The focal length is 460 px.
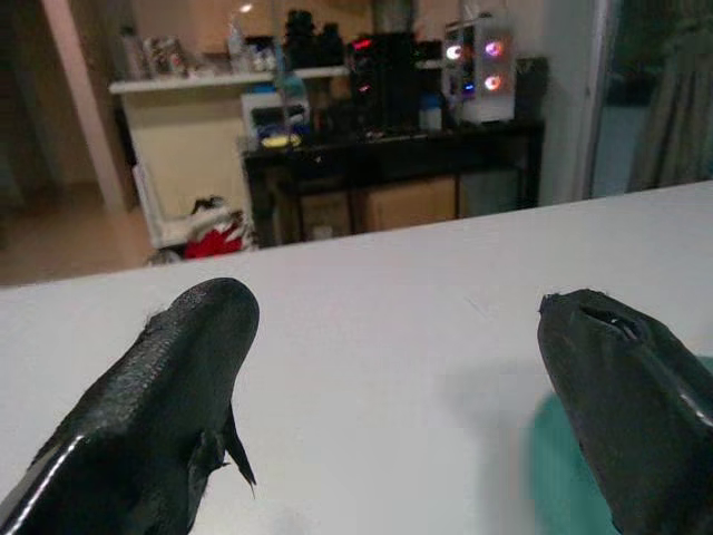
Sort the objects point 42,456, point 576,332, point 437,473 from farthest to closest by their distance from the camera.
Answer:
1. point 437,473
2. point 576,332
3. point 42,456

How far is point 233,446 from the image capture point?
0.298 feet

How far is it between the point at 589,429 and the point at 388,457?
20.9cm

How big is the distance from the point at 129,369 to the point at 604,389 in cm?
7.6

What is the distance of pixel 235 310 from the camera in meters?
0.091

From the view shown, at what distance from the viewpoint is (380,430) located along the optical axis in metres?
0.291

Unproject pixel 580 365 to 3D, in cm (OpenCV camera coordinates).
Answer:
(4.1, 1.8, 8.4)

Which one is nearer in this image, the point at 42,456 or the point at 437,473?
the point at 42,456

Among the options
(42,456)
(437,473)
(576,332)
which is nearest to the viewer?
(42,456)

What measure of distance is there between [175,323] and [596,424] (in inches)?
2.95

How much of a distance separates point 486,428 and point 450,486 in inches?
2.03

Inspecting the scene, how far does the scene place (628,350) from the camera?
0.072 metres

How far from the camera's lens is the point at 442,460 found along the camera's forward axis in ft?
0.875

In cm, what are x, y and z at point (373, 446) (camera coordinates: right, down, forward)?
(0.8, 11.1, 27.9)

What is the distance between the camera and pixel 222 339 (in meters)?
0.083

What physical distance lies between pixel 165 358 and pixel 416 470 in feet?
0.752

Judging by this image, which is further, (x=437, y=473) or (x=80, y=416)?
(x=437, y=473)

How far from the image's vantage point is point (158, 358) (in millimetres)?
66

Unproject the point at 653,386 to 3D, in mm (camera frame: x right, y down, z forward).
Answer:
(44, 18, 67)

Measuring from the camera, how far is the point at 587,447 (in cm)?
8.2

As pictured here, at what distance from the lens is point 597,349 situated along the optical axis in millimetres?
79

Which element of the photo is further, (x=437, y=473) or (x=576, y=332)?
(x=437, y=473)
